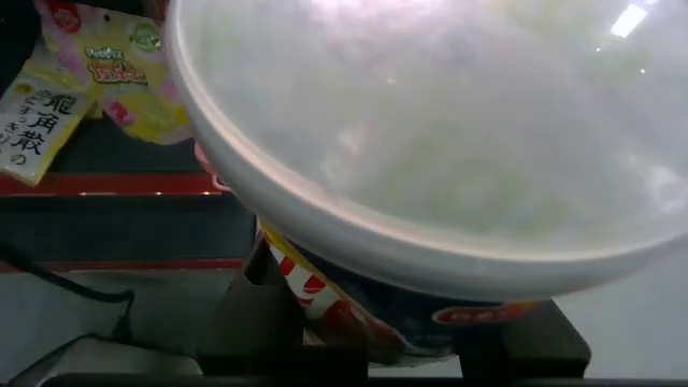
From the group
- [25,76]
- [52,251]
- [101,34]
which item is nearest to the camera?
[101,34]

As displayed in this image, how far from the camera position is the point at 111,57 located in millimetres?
452

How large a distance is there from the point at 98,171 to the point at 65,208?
493 millimetres

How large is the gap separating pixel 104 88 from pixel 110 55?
0.062 m

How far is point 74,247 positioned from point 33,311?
7.82 inches

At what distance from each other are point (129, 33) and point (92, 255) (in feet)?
2.219

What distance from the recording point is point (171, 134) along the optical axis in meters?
0.562

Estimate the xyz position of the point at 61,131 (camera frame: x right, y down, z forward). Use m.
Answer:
(-0.437, -0.097, 0.540)

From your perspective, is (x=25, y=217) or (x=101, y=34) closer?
(x=101, y=34)

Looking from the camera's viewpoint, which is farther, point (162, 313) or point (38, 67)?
point (162, 313)

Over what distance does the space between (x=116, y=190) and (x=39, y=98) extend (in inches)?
7.31

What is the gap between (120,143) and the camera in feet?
1.878

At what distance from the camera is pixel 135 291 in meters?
0.940

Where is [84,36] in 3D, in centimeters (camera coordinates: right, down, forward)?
(-33.0, -20.1, 44.3)

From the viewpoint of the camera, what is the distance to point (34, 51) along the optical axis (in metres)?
0.592

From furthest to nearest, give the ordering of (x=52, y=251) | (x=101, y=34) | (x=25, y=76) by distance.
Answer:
(x=52, y=251), (x=25, y=76), (x=101, y=34)

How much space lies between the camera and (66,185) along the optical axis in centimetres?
55.2

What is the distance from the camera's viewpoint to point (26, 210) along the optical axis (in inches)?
35.16

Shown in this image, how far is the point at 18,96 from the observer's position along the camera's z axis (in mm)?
553

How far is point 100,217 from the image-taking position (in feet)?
2.978

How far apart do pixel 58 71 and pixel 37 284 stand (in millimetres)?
636

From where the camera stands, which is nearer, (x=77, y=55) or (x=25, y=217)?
(x=77, y=55)

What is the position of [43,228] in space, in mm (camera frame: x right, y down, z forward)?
(-760, 83, 883)
